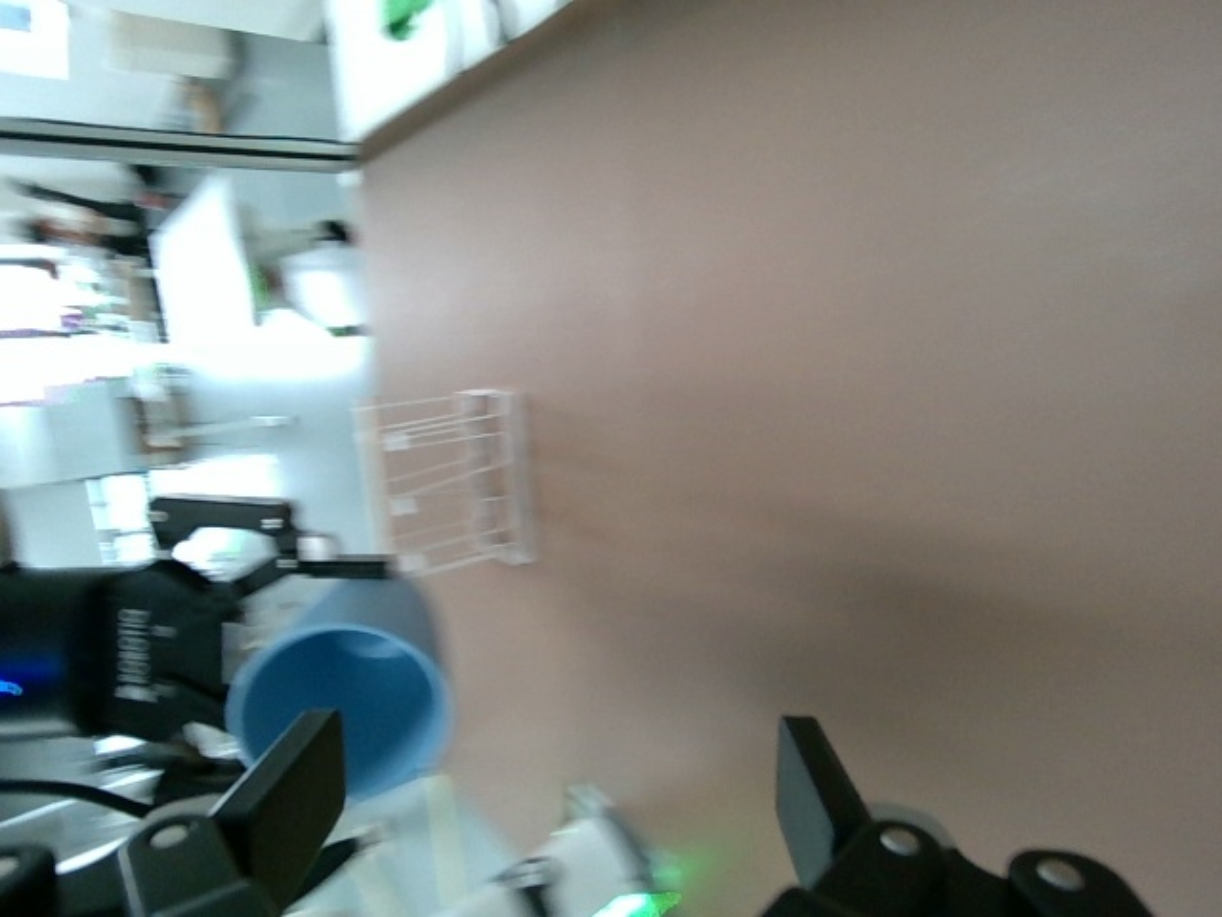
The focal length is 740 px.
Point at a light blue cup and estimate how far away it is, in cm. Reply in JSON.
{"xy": [358, 654], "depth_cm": 30.8}
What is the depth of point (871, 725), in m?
0.59
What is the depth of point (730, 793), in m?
0.75
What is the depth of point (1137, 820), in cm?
44.1
